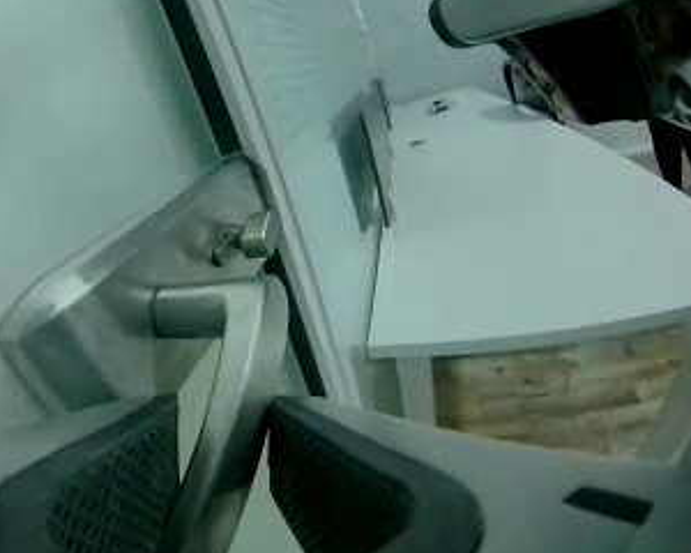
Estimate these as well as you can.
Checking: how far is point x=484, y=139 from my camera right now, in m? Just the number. 1.142
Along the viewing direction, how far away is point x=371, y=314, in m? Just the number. 0.549
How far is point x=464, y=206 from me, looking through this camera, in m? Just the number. 0.772
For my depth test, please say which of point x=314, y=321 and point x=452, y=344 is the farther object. point x=452, y=344
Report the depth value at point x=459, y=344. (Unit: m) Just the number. 0.461
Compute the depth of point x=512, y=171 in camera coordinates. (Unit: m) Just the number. 0.862
